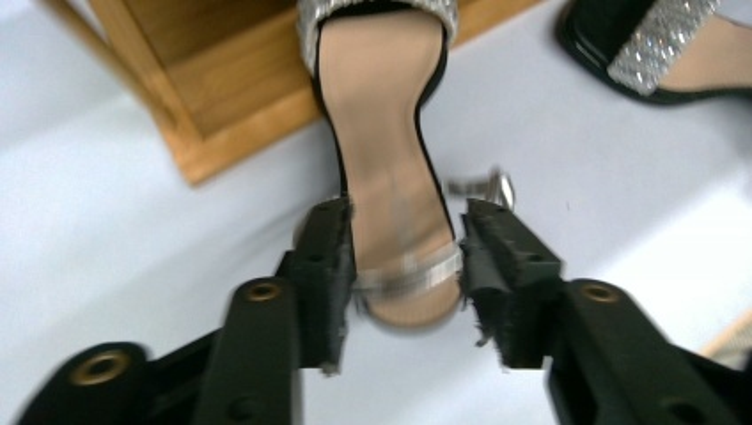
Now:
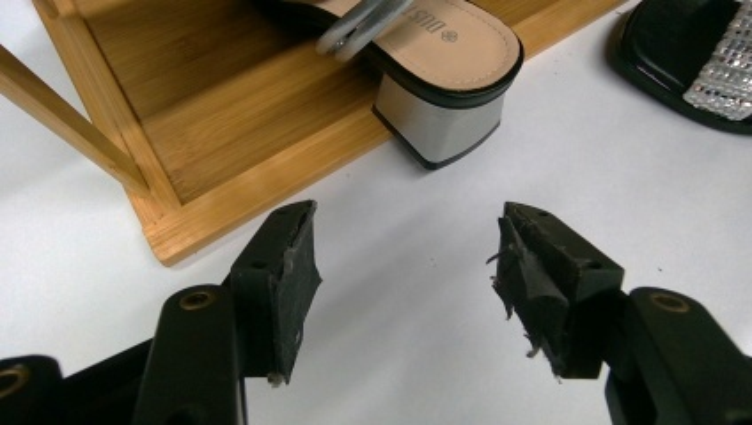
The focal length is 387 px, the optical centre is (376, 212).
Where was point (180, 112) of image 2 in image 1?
[197, 62]
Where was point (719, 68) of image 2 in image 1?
[634, 51]
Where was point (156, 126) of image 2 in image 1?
[178, 72]
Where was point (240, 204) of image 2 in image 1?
[249, 141]
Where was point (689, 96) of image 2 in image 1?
[612, 73]
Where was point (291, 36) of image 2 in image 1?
out of view
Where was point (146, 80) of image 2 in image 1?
[166, 31]
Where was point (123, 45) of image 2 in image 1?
out of view
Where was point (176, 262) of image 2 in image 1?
[200, 187]
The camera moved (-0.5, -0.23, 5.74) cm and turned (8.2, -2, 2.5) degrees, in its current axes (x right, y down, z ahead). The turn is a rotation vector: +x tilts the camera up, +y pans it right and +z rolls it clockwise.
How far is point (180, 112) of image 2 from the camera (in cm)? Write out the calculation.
Match in image 1: (197, 62)
Lens distortion: small
Corrected for the turn = (197, 62) rotated by (-8.2, 2, -2.5) degrees = (215, 132)
Parallax in x = 215 - 180 = 35 px
Pixels from centre = 215 - 376 = -161 px
Depth = (focal length * move right - pixels from centre * move ahead) / parallax = (387 * (-0.5) - (-161) * 5.74) / 35 = (-193.5 - (-924.14)) / 35 = 730.64 / 35 = 20.9 cm
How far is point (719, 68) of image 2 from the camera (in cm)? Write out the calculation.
Match in image 1: (634, 51)
Lens distortion: small
Corrected for the turn = (634, 51) rotated by (-8.2, 2, -2.5) degrees = (635, 99)
Parallax in x = 635 - 719 = -84 px
Pixels from centre = 635 - 376 = 259 px
Depth = (focal length * move right - pixels from centre * move ahead) / parallax = (387 * (-0.5) - 259 * 5.74) / (-84) = (-193.5 - 1486.66) / (-84) = -1680.16 / (-84) = 20.0 cm
